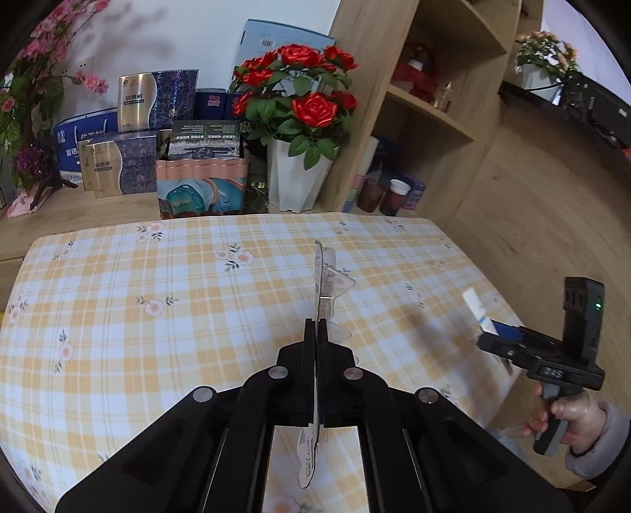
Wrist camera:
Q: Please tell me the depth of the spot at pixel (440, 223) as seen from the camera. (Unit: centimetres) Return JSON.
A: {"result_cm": 82.7}
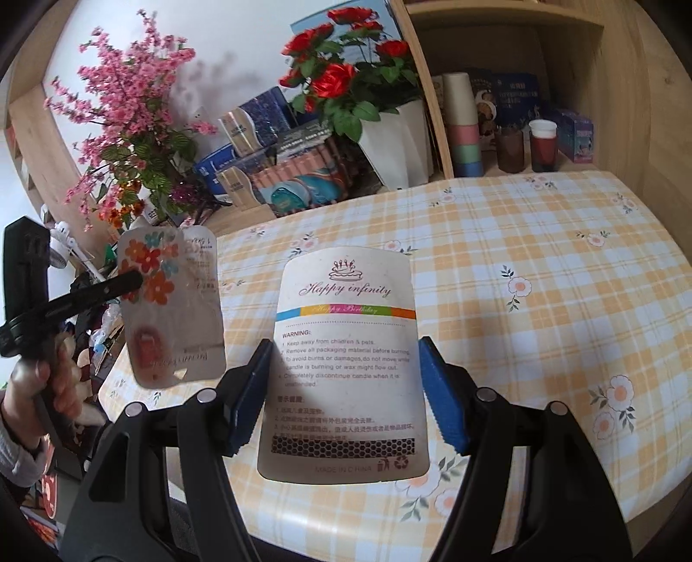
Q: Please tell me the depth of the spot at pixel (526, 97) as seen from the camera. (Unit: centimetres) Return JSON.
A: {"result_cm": 48.2}
